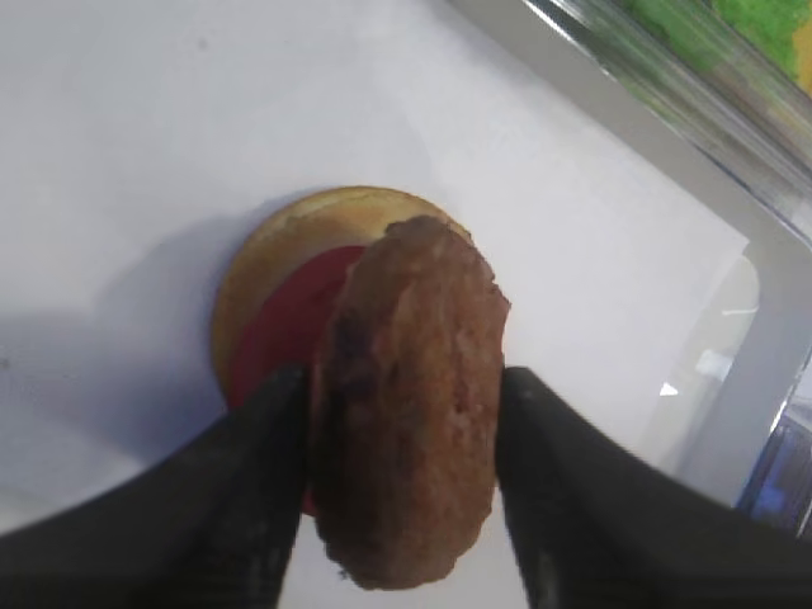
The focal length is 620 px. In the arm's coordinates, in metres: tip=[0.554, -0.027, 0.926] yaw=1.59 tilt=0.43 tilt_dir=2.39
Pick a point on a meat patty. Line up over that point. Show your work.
Meat patty: at (406, 449)
Spot straight below the gripper: (407, 412)
Offset right in the image ≈ -0.006 m
Offset up in the image ≈ -0.001 m
Image right, in the arm's axes = (cos(yaw), sin(yaw)) = (cos(1.59), sin(1.59)) = (-0.019, 1.000)
Image up, in the arm's axes = (-sin(yaw), cos(yaw)) = (-1.000, -0.019)
Move = offset right · image right + offset up · image up = -0.006 · (-0.019, 1.000) + (-0.001) · (-1.000, -0.019) = (0.001, -0.006) m
New position = tip + move = (0.554, -0.027) + (0.001, -0.006) = (0.555, -0.033) m
Length of the move = √(0.001² + (-0.006)²) = 0.006 m
Lined up before moving (within 0.02 m)? 0.006 < 0.02, so yes
